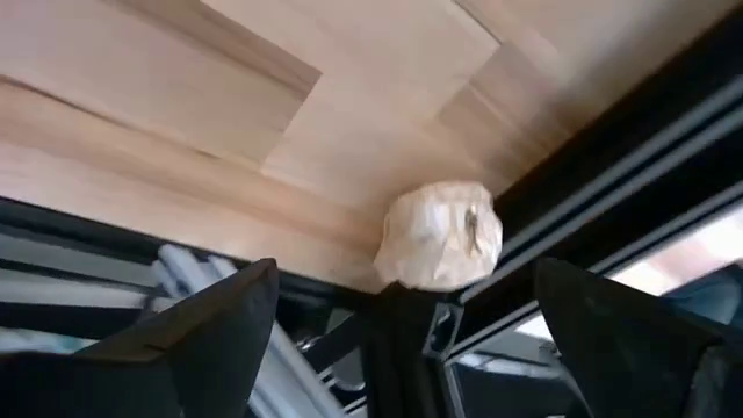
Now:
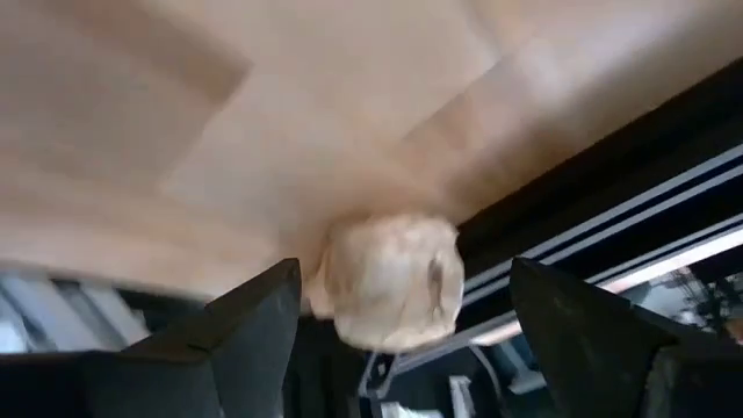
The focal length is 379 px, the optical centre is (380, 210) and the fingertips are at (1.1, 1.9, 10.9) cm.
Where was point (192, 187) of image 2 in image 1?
[286, 169]
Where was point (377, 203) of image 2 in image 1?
[426, 174]
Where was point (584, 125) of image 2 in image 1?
[595, 93]
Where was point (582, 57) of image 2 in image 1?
[572, 39]
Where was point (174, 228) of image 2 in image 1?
[274, 205]
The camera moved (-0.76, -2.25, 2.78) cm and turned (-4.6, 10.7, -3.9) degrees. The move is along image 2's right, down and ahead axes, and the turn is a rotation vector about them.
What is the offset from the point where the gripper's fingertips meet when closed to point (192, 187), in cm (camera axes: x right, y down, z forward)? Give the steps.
Match in image 1: (286, 169)
Lens distortion: small
Without the rotation = (286, 169) rotated by (4.6, -10.7, 3.9) degrees = (209, 125)
Shift in y = 125 - 187 = -62 px
Pixels from centre = 125 - 210 = -85 px
Depth = (focal length × move down - pixels from centre × move ahead) / shift = (379 × (-2.25) - (-85) × 2.78) / (-62) = (-852.75 - (-236.3)) / (-62) = -616.45 / (-62) = 9.9 cm
Right of the camera = (x - centre x) × depth / focal length = (192 - 380) × 9.9 / 379 = -4.9 cm
Down from the camera = (y - centre y) × depth / focal length = (187 - 210) × 9.9 / 379 = -0.6 cm
Offset = (right, down, depth) - fingertips = (-4.9, -0.6, 9.9) - (1.1, 1.9, 10.9) = (-6.0, -2.5, -1.0) cm
Between the fingers? no
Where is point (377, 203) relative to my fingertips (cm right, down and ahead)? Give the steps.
Match in image 1: (426, 174)
Lens distortion: small
Without the rotation = (426, 174) rotated by (4.6, -10.7, 3.9) degrees = (358, 144)
Shift in y = 144 - 203 = -59 px
Pixels from centre = 144 - 210 = -66 px
Depth = (focal length × move down - pixels from centre × move ahead) / shift = (379 × (-2.25) - (-66) × 2.78) / (-59) = (-852.75 - (-183.48)) / (-59) = -669.27 / (-59) = 11.3 cm
Right of the camera = (x - centre x) × depth / focal length = (377 - 380) × 11.3 / 379 = -0.1 cm
Down from the camera = (y - centre y) × depth / focal length = (203 - 210) × 11.3 / 379 = -0.2 cm
Offset = (right, down, depth) - fingertips = (-0.1, -0.2, 11.3) - (1.1, 1.9, 10.9) = (-1.2, -2.1, 0.4) cm
Between the fingers? maybe
